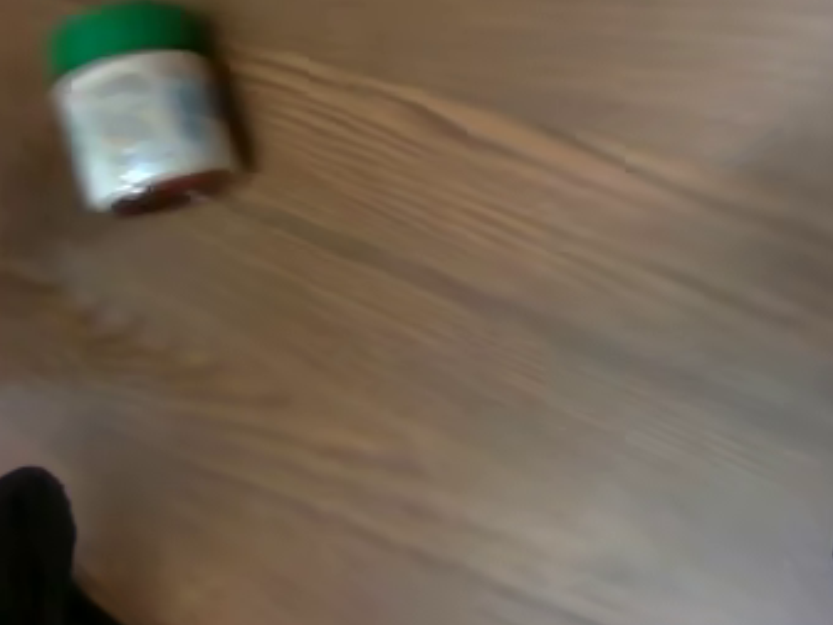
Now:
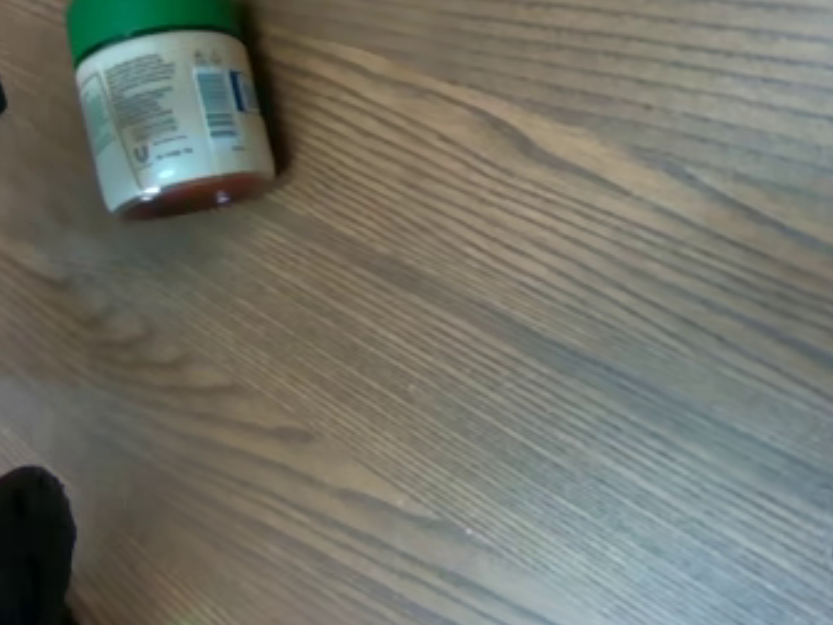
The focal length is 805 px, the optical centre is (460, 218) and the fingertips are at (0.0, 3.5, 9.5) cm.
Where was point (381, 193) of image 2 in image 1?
[334, 181]
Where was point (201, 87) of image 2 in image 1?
[170, 99]
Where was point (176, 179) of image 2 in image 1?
[154, 180]
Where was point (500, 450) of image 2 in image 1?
[461, 398]
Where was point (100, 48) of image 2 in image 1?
[77, 70]
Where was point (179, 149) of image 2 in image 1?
[153, 154]
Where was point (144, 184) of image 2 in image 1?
[125, 186]
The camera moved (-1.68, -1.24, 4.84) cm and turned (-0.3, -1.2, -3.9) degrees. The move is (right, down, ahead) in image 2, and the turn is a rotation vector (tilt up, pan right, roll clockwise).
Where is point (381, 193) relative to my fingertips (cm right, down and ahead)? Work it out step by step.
In image 1: (334, 181)
Lens distortion: small
With the camera's turn undone = (334, 181) rotated by (0.3, 1.2, 3.9) degrees = (354, 169)
Disparity in x = 354 − 381 = -27 px
Pixels from centre = 354 − 460 = -106 px
Depth = (focal length × move right − pixels from centre × move ahead) / disparity = (805 × (-1.68) − (-106) × 4.84) / (-27) = (-1352.4 − (-513.04)) / (-27) = -839.36 / (-27) = 31.1 cm
Right of the camera = (x − centre x) × depth / focal length = (381 − 460) × 31.1 / 805 = -3.1 cm
Down from the camera = (y − centre y) × depth / focal length = (193 − 218) × 31.1 / 805 = -1.0 cm
Offset = (right, down, depth) − fingertips = (-3.1, -1.0, 31.1) − (0.0, 3.5, 9.5) = (-3.1, -4.5, 21.6) cm
Between the fingers? no
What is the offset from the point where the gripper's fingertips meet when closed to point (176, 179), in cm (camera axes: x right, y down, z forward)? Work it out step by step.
In image 1: (154, 180)
Lens distortion: small
With the camera's turn undone = (154, 180) rotated by (0.3, 1.2, 3.9) degrees = (176, 156)
Disparity in y = 156 − 179 = -23 px
Pixels from centre = 156 − 218 = -62 px
Depth = (focal length × move down − pixels from centre × move ahead) / disparity = (805 × (-1.24) − (-62) × 4.84) / (-23) = (-998.2 − (-300.08)) / (-23) = -698.12 / (-23) = 30.4 cm
Right of the camera = (x − centre x) × depth / focal length = (176 − 460) × 30.4 / 805 = -10.7 cm
Down from the camera = (y − centre y) × depth / focal length = (179 − 218) × 30.4 / 805 = -1.5 cm
Offset = (right, down, depth) − fingertips = (-10.7, -1.5, 30.4) − (0.0, 3.5, 9.5) = (-10.7, -5.0, 20.9) cm
Between the fingers? no
